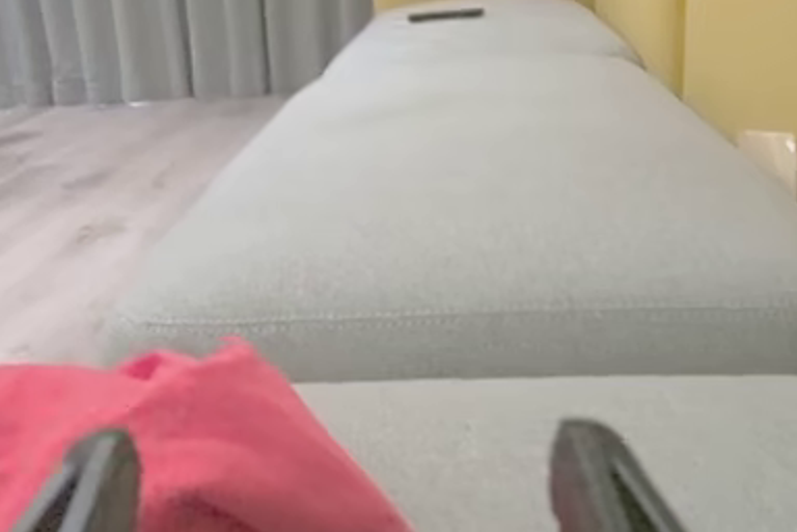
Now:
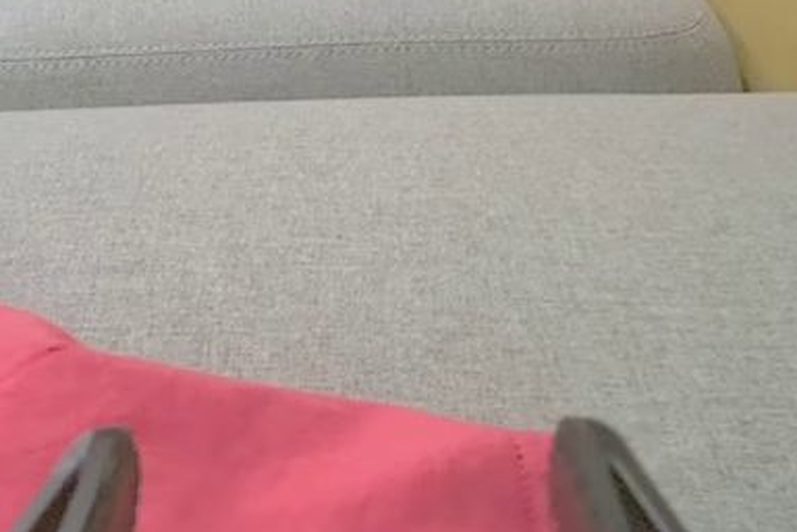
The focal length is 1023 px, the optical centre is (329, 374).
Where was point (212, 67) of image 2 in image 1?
[391, 333]
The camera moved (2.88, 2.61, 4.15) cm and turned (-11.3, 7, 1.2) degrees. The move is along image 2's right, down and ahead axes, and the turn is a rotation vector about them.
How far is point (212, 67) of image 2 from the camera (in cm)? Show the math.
In image 1: (391, 333)
Lens distortion: small
With the camera's turn undone = (391, 333) rotated by (11.3, -7, -1.2) degrees = (262, 126)
Disparity in y = 126 - 67 = 59 px
Pixels from centre = 126 - 374 = -248 px
Depth = (focal length · move down - pixels from centre · move ahead) / disparity = (1023 · 2.61 - (-248) · 4.15) / 59 = (2670.03 - (-1029.2)) / 59 = 3699.23 / 59 = 62.7 cm
